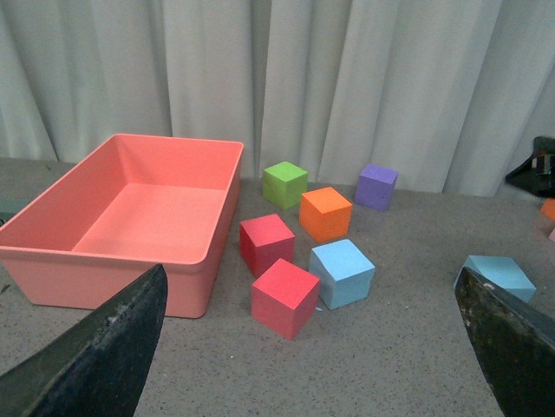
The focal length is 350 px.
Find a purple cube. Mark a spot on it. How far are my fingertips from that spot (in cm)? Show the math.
Where the fingertips would meet: pixel (311, 276), depth ≈ 10.2 cm
Purple cube: pixel (376, 180), depth ≈ 63.3 cm
Forward = object depth - fingertip depth = 63.3 - 10.2 = 53.1 cm
Right of the fingertips ≈ 17.3 cm
Down from the fingertips ≈ -7.9 cm
Distance = √(forward² + right² + down²) = √(53.1² + 17.3² + (-7.9)²) = 56.4 cm
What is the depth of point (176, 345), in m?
0.39
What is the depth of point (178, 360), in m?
0.38
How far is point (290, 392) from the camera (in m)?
0.35
